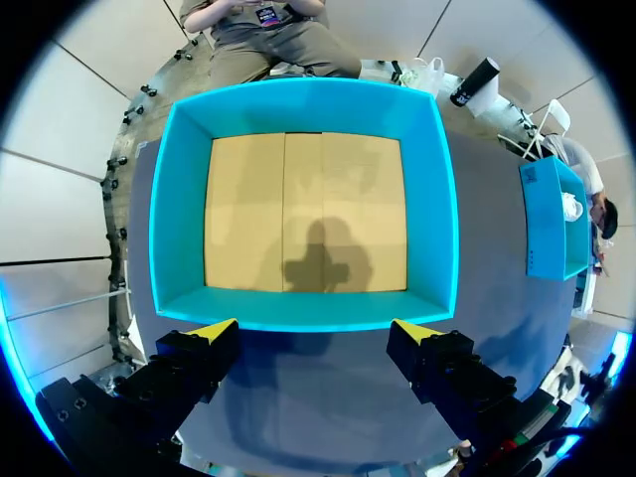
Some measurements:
Give the depth of the spot at (349, 416) relative to the camera. about 13.5 inches
Give the depth of the spot at (293, 121) relative to the camera. about 11.9 inches
Give the depth of the spot at (245, 330) relative to the camera. about 13.5 inches
